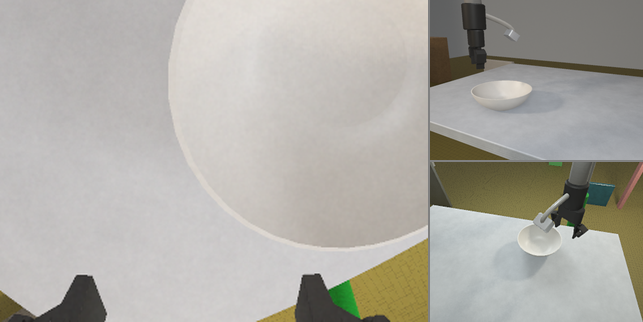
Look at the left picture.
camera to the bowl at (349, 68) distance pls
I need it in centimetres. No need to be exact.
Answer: Roughly 19 cm.
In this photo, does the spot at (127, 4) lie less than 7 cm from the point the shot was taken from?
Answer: No
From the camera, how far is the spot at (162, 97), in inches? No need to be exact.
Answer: I'd say 8 in.
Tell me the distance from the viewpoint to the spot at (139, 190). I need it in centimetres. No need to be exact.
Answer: About 24 cm from the camera.
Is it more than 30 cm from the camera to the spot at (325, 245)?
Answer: No
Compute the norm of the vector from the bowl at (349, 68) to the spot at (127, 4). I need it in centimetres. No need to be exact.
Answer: About 13 cm, straight-line.
